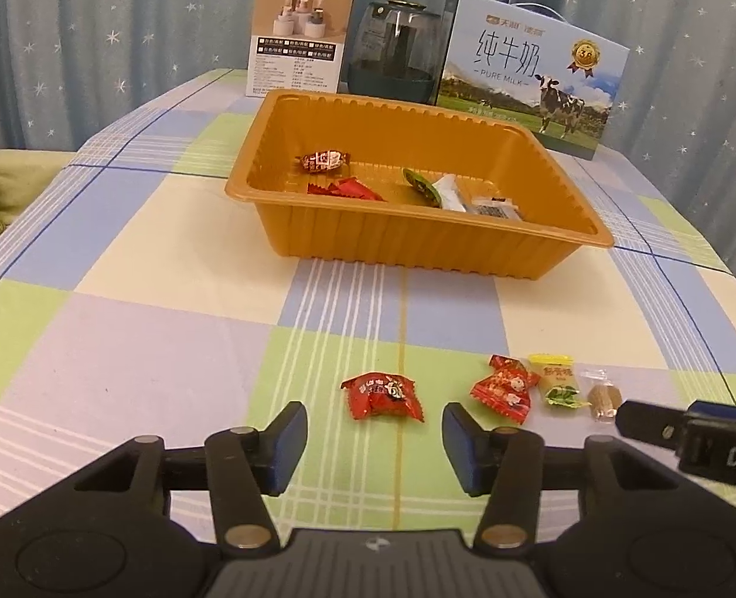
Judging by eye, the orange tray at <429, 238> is 295 mm from the camera.
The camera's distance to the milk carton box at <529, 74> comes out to 548 mm.
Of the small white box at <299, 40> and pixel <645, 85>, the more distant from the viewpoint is pixel <645, 85>.
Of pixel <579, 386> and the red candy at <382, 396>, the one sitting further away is pixel <579, 386>.
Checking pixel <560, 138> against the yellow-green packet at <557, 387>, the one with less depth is the yellow-green packet at <557, 387>.
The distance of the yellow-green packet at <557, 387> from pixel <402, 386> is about 98 mm.
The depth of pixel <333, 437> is 212 mm.
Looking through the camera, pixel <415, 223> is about 279 mm away.
